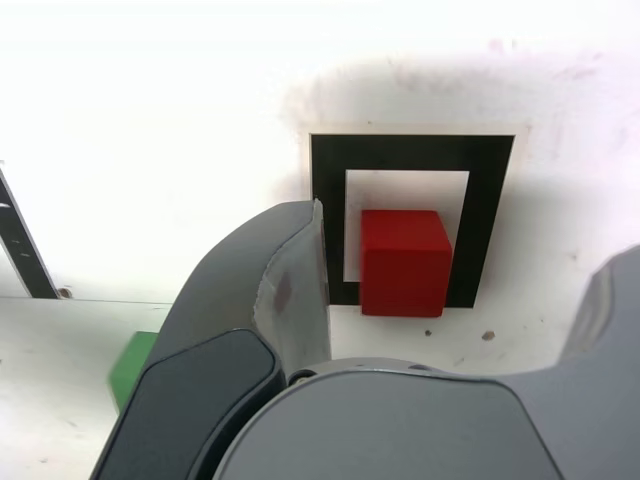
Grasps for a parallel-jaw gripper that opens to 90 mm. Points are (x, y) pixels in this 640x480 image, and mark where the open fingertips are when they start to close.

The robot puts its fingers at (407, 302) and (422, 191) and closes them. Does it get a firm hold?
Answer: Yes

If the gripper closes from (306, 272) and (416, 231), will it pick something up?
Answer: No

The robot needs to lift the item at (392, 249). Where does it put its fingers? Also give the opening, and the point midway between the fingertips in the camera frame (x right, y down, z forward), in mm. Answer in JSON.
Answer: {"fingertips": [[338, 250], [457, 252]], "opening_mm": 63, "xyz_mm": [43, 6, 209]}

